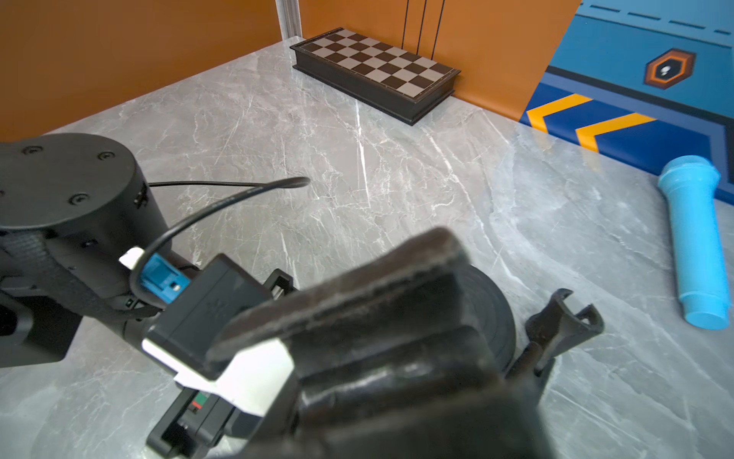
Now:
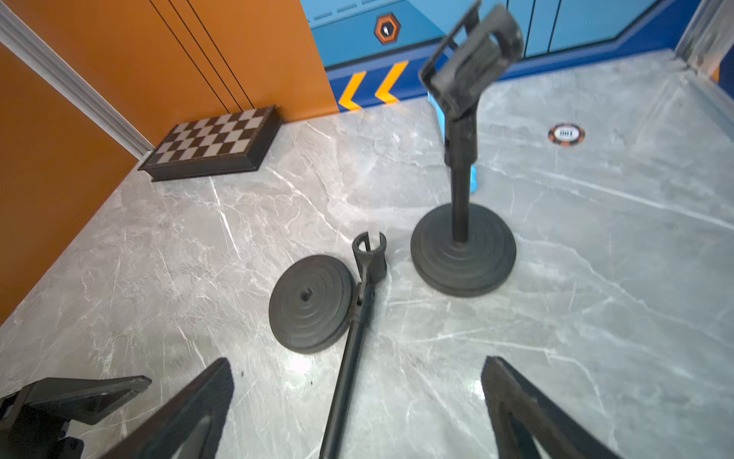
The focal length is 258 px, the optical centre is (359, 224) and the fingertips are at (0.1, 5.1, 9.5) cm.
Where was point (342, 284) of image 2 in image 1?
[507, 326]
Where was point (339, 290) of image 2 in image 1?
[502, 331]
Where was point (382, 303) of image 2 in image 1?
[547, 384]
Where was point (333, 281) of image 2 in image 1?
[496, 315]
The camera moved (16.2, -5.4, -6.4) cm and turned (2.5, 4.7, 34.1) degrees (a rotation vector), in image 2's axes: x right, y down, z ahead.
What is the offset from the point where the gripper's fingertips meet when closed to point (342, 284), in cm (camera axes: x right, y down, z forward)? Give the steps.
Same point in image 1: (507, 326)
Lens distortion: small
Without the rotation = (507, 326) rotated by (-2.5, -4.7, -34.1) degrees = (515, 242)
Parallax in x = 515 - 342 = 173 px
Pixels from centre = 515 - 359 = 156 px
Depth = (focal length × move right - pixels from centre × move ahead) / parallax = (258 × 16.2 - 156 × (-6.4)) / 173 = (4179.6 - (-998.4)) / 173 = 5178 / 173 = 29.9 cm
Right of the camera ≈ -1.9 cm
Down from the camera ≈ 6.4 cm
From the fingertips = (right, down, depth) - fingertips = (-1.9, 6.4, 29.9) - (0.1, 5.1, 9.5) = (-2.0, 1.3, 20.4) cm
Is that point where the fingertips would close? no
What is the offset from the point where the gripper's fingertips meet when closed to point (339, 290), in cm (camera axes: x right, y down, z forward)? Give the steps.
Same point in image 1: (502, 331)
Lens distortion: small
Without the rotation = (502, 331) rotated by (-2.5, -4.7, -34.1) degrees = (514, 248)
Parallax in x = 514 - 339 = 175 px
Pixels from centre = 514 - 359 = 155 px
Depth = (focal length × move right - pixels from centre × move ahead) / parallax = (258 × 16.2 - 155 × (-6.4)) / 175 = (4179.6 - (-992)) / 175 = 5171.6 / 175 = 29.6 cm
Right of the camera ≈ -2.3 cm
Down from the camera ≈ 7.0 cm
From the fingertips = (right, down, depth) - fingertips = (-2.3, 7.0, 29.6) - (0.1, 5.1, 9.5) = (-2.4, 1.9, 20.1) cm
Is that point where the fingertips would close? no
